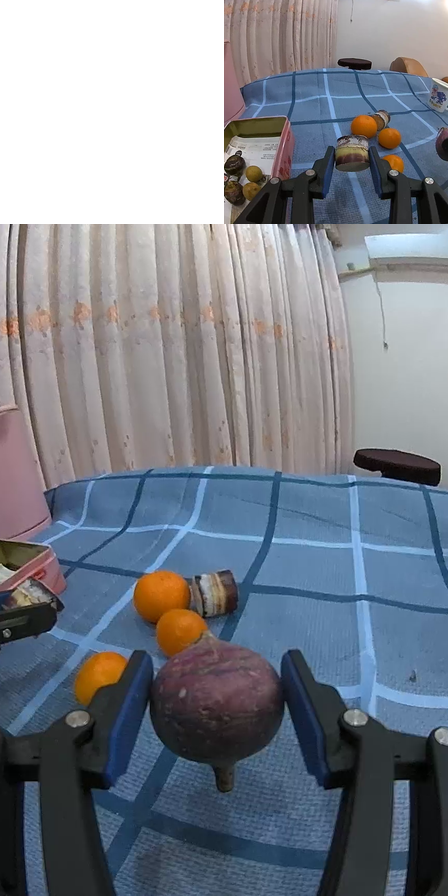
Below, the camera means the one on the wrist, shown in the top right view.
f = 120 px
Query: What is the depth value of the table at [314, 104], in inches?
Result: Roughly 12.3 inches
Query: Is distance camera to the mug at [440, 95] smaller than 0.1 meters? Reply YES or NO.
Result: NO
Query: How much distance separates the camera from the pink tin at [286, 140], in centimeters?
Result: Roughly 16.0 centimeters
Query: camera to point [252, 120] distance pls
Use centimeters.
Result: Roughly 18.7 centimeters
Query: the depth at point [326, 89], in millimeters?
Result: Roughly 369 millimeters
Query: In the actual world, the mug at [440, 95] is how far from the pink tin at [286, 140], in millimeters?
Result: Roughly 426 millimeters
